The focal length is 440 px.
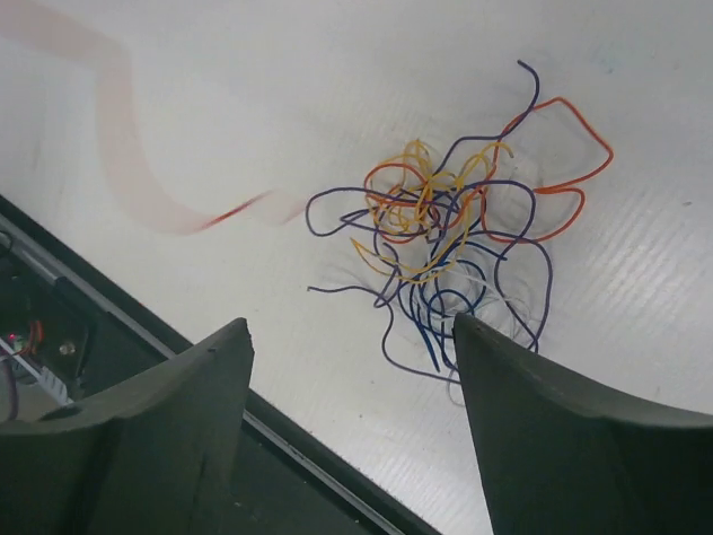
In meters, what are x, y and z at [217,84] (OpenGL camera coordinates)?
(-0.099, 0.131, -0.313)

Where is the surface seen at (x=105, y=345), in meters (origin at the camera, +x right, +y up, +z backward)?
(-0.234, -0.073, -0.406)

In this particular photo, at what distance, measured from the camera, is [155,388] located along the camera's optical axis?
8.6cm

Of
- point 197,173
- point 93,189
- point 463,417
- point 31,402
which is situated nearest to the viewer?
point 463,417

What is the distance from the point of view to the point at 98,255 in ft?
1.294

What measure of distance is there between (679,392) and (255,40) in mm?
331

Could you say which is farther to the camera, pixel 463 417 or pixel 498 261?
pixel 463 417

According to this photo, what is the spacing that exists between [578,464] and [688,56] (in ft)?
0.741

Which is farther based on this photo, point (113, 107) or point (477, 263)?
point (113, 107)

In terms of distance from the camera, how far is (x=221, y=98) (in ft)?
1.030

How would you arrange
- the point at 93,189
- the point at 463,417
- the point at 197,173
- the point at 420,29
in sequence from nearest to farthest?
1. the point at 420,29
2. the point at 463,417
3. the point at 197,173
4. the point at 93,189

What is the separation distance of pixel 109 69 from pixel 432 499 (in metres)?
0.408

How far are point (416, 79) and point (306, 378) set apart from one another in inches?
8.50

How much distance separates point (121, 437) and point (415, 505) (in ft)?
0.946

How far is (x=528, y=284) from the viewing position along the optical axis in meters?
0.252

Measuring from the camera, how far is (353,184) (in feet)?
0.933

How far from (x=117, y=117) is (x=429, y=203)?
268mm

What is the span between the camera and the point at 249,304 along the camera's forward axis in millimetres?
334

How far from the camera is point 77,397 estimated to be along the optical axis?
1.407ft

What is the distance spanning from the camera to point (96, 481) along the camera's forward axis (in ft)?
0.197

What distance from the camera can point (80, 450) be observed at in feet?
0.187

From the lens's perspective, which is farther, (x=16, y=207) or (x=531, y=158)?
(x=16, y=207)

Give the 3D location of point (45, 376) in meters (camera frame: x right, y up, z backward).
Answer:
(-0.324, -0.113, -0.452)
